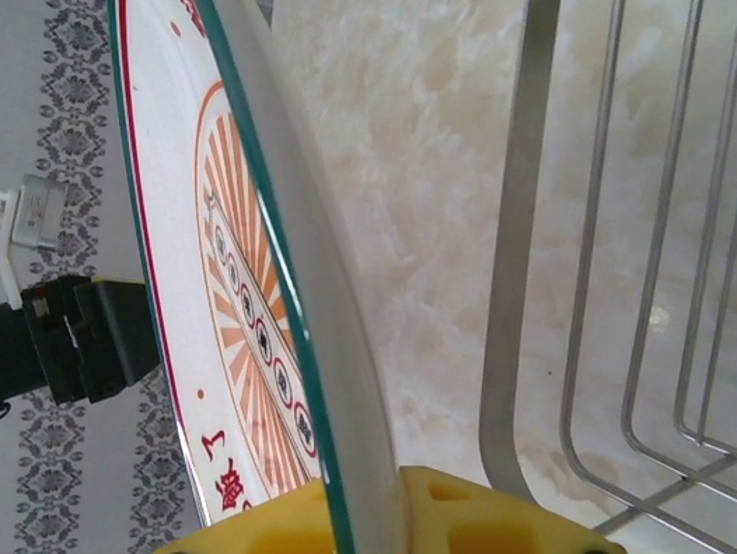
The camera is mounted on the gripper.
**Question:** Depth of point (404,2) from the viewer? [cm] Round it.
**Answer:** About 43cm

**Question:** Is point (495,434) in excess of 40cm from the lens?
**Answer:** No

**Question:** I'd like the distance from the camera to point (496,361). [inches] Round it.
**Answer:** About 7in

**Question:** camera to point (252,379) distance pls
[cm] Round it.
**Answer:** About 17cm

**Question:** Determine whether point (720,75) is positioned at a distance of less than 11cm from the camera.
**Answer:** No

